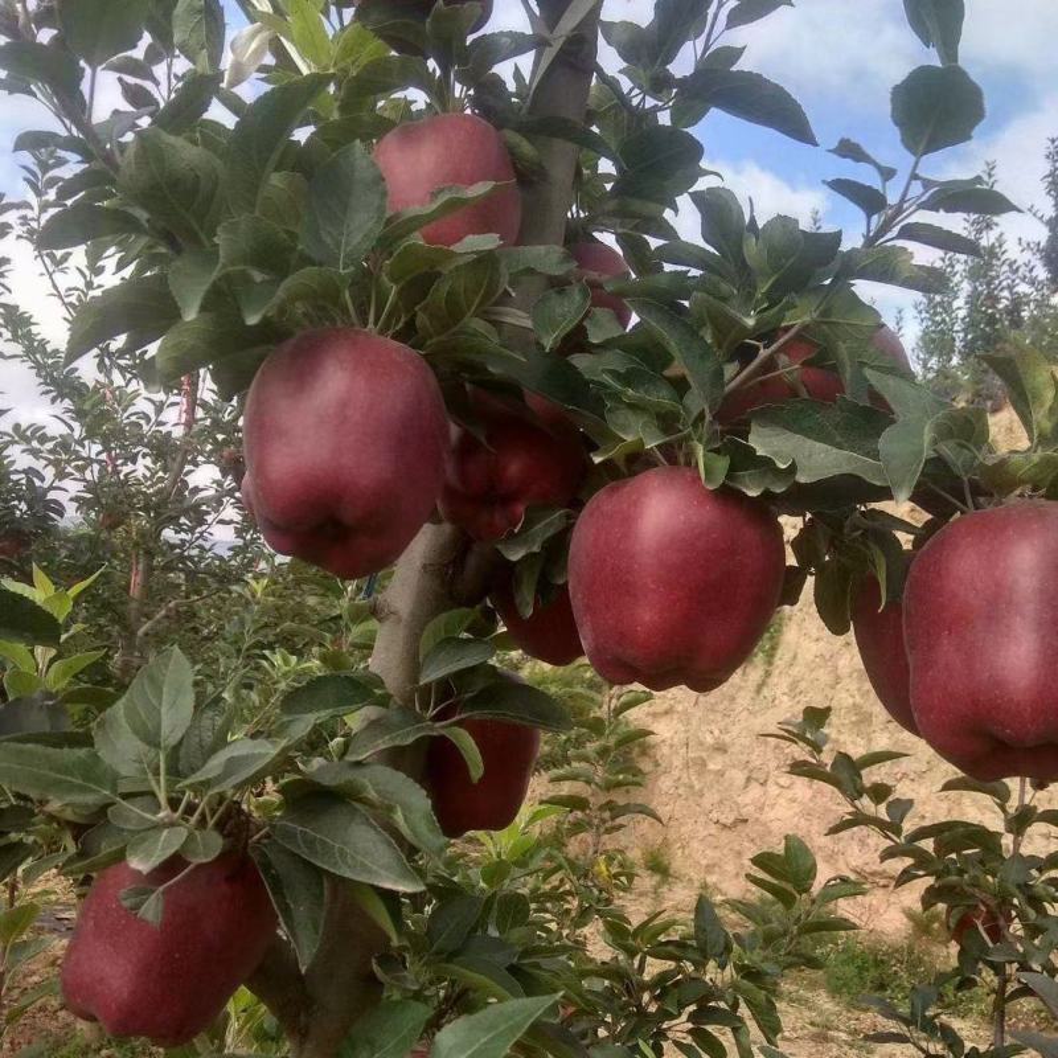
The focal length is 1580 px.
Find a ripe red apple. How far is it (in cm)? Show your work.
Location: (343, 450)
Edge pixels: (337, 574), (348, 331)
Span in the image = √((348 - 337)² + (574 - 331)²) = 243 px
True span ≈ 8.8 cm
Distance = focal length × true span / span in the image = 1580 × 8.8 / 243 = 57.2 cm
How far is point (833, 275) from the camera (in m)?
0.598
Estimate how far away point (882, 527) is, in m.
0.608
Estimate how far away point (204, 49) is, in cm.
66.3
